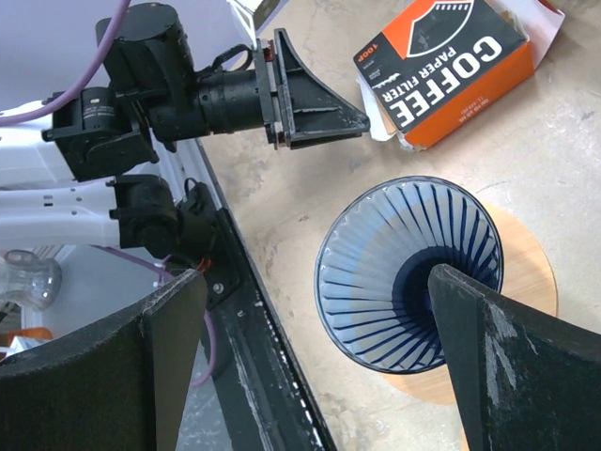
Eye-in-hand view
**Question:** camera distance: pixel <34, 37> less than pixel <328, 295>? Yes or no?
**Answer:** No

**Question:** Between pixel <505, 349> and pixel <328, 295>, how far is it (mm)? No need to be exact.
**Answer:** About 135 mm

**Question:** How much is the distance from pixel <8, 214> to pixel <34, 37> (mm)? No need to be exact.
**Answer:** About 310 mm

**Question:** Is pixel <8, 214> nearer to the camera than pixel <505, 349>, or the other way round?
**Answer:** Pixel <505, 349>

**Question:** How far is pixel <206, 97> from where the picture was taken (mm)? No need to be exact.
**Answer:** About 367 mm

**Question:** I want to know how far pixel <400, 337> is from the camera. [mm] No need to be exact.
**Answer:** About 215 mm

